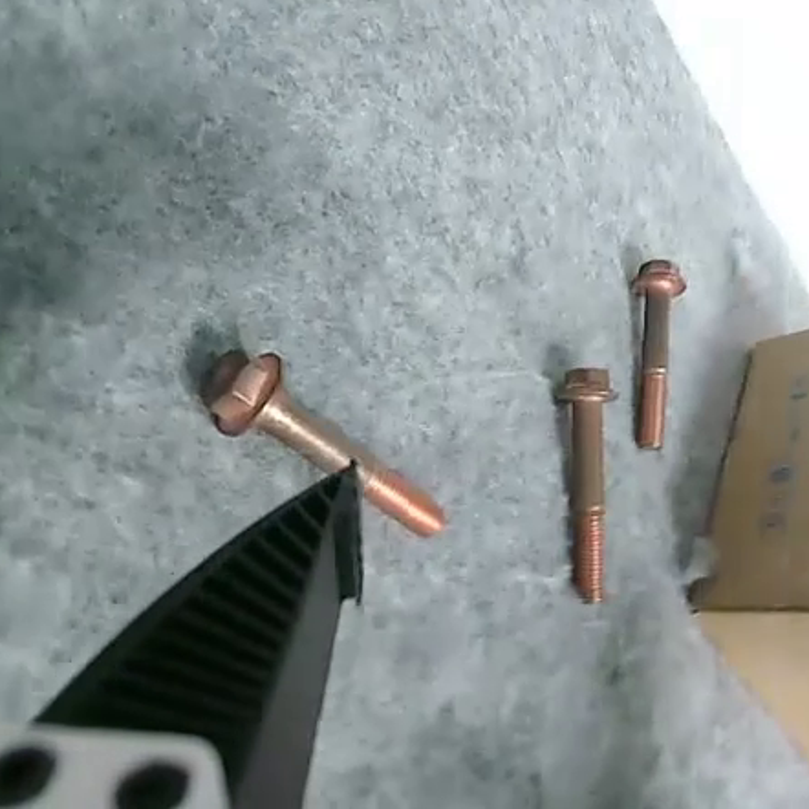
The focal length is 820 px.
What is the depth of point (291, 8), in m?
0.232
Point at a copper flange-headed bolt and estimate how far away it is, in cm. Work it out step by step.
Pixel: (584, 388)
Edges: (586, 368), (586, 601)
Apparent span = 601 - 368 = 233 px
Real span ≈ 7.3 cm
Distance = focal length · real span / apparent span = 820 · 7.3 / 233 = 25.7 cm
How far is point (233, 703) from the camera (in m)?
0.085
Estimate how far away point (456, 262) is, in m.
0.254
